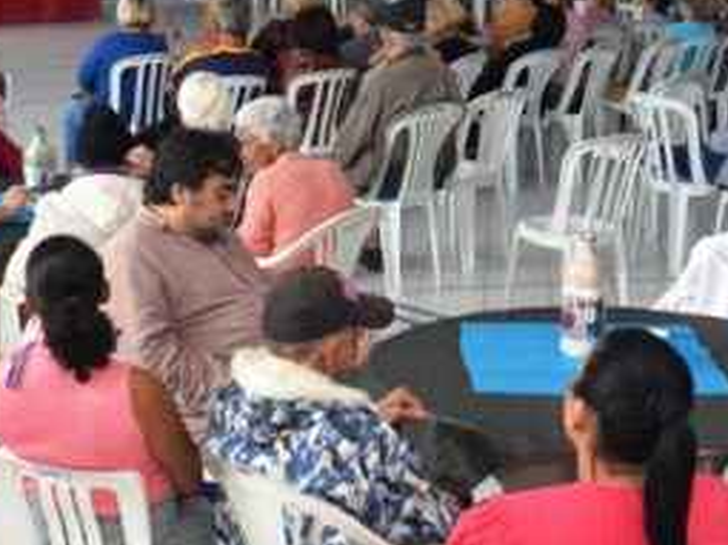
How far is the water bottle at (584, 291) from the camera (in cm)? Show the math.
Endpoints: (581, 234), (581, 361)
Actual span ≈ 25.4 cm
Apparent span = 361 - 234 = 127 px
Focal length ≈ 1930 px
Distance from the camera = focal length × actual span / apparent span = 1930 × 25.4 / 127 = 386.0 cm
